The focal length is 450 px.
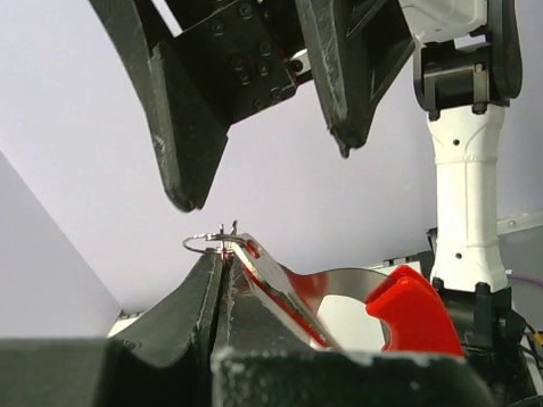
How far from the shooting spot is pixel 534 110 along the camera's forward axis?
0.691m

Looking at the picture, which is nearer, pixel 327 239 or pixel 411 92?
pixel 411 92

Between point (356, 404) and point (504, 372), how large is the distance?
60.0 centimetres

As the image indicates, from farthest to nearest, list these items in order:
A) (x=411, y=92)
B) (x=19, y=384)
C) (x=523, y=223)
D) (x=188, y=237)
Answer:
(x=188, y=237) → (x=523, y=223) → (x=411, y=92) → (x=19, y=384)

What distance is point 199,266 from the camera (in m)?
0.127

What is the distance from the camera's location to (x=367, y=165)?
2.567 feet

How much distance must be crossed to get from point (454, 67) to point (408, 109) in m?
0.269

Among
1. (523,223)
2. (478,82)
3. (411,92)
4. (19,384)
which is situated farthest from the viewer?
(523,223)

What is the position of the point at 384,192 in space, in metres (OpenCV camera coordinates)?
(0.197, -0.019, 0.804)

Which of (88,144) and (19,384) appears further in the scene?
(88,144)

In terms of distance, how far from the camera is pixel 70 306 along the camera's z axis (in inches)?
37.07

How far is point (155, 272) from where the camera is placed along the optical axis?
1.013 meters

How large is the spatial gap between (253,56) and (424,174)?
0.652 metres

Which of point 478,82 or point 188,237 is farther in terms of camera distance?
point 188,237

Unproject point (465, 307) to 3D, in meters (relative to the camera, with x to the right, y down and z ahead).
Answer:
(0.207, 0.112, 0.492)

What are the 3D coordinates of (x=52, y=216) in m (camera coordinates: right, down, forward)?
(-0.493, 0.029, 0.974)

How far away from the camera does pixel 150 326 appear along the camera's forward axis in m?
0.082

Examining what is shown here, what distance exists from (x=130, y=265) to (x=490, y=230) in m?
0.780

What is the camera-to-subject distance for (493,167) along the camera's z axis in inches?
18.91

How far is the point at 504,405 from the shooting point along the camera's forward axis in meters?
0.518

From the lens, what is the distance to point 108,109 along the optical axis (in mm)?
811

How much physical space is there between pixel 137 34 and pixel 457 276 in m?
0.435

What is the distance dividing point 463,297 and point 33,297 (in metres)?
0.784
